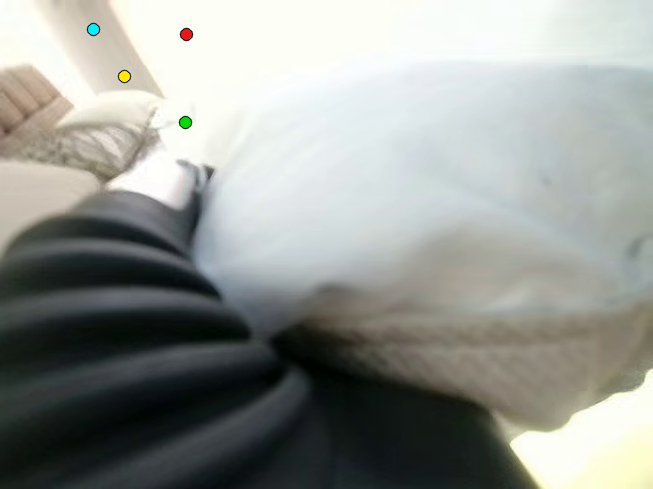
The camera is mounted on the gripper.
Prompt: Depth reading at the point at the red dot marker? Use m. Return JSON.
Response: {"result_m": 2.3}

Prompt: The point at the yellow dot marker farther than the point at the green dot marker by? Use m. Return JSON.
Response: {"result_m": 1.2}

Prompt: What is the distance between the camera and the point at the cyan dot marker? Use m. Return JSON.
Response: {"result_m": 1.9}

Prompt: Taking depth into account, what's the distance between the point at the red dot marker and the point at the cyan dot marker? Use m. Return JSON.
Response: {"result_m": 0.6}

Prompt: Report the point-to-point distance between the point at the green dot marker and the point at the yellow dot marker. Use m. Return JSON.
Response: {"result_m": 1.7}

